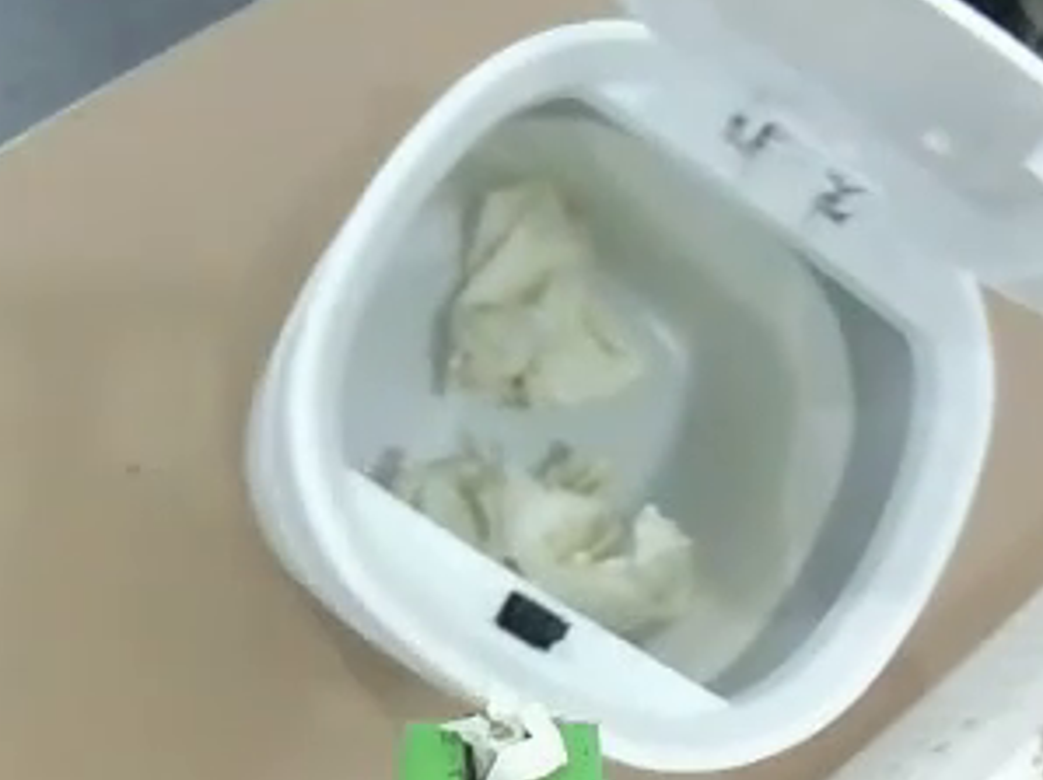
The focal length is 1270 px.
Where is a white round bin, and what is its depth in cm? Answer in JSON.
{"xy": [824, 459], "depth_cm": 30.7}
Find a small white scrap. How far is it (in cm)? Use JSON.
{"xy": [537, 337], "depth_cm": 34.4}
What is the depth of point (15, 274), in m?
0.328
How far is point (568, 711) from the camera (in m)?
0.223
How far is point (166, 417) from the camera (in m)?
0.337
